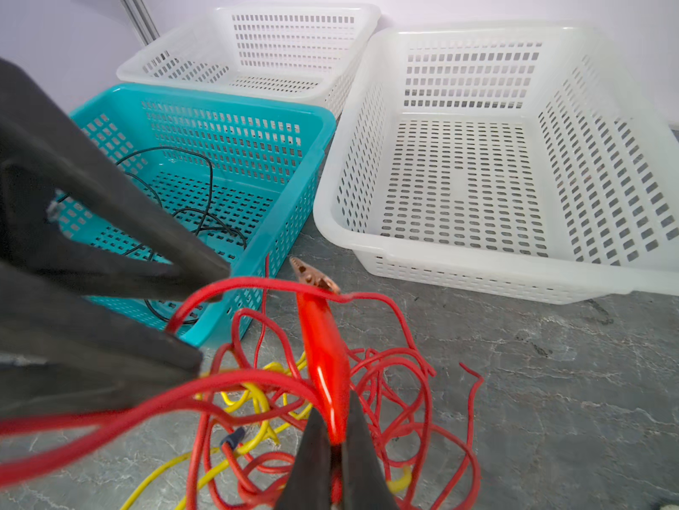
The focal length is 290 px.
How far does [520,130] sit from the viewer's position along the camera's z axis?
0.40 m

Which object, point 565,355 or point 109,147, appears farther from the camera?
point 109,147

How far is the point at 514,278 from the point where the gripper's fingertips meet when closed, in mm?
144

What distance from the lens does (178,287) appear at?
0.10m

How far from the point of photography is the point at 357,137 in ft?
0.97

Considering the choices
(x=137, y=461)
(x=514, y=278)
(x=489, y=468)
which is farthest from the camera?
(x=137, y=461)

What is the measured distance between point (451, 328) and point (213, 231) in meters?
0.29

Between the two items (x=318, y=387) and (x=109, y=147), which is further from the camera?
(x=109, y=147)

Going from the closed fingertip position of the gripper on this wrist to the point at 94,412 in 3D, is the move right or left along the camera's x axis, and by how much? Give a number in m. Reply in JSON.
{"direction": "left", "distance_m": 0.058}

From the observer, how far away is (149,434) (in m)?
0.25

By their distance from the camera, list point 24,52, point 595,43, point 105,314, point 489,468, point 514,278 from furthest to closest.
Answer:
point 24,52, point 595,43, point 489,468, point 514,278, point 105,314

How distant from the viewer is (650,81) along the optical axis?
0.39 metres

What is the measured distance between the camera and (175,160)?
1.400 ft

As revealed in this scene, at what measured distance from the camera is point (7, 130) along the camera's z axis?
64 millimetres

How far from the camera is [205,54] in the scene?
525 millimetres

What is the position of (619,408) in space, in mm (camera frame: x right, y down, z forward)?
(213, 109, 226)

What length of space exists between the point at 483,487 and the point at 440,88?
43.1 centimetres

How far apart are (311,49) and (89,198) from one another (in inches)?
21.60

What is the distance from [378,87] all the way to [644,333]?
36.1 centimetres

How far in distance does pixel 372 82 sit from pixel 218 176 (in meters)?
0.24

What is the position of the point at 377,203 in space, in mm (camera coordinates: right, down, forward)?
(46, -59, 348)

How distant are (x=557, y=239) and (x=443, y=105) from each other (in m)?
0.24

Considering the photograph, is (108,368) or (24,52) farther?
(24,52)

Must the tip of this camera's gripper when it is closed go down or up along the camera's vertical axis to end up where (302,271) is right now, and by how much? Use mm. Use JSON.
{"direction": "up", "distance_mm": 42}

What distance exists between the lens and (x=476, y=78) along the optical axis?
392 mm

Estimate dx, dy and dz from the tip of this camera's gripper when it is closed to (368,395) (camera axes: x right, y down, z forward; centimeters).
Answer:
(2.7, 5.9, 14.0)

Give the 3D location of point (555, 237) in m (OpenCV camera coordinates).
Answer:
(0.222, -0.017, 0.298)
